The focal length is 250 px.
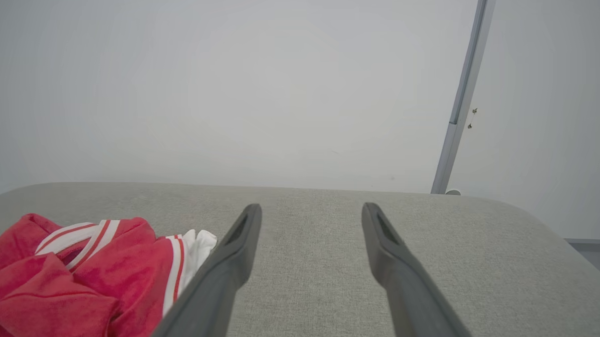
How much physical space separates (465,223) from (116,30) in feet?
2.514

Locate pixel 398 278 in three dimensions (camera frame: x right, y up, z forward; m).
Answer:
(0.028, -0.031, 0.071)

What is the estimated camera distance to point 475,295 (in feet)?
0.845

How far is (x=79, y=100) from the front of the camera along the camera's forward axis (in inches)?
23.88

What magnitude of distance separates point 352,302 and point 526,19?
0.651 meters

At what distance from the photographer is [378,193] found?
46.5 centimetres

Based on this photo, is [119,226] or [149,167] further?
[149,167]

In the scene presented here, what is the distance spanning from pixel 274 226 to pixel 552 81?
0.692 m

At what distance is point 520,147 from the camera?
60.1cm

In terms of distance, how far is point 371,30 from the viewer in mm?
490

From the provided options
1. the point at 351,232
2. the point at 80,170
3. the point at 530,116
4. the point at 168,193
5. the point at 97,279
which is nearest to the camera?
the point at 97,279

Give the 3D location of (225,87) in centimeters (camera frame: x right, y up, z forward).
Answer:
(-16.6, 18.0, 56.2)

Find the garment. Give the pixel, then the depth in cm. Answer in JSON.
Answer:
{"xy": [75, 278], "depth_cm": 20.5}

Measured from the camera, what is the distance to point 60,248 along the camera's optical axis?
22.3 cm

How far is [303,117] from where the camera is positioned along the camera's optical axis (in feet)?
1.896

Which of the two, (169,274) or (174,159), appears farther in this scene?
(174,159)

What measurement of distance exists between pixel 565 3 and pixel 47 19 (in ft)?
3.616

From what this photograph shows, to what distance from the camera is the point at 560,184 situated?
0.634m
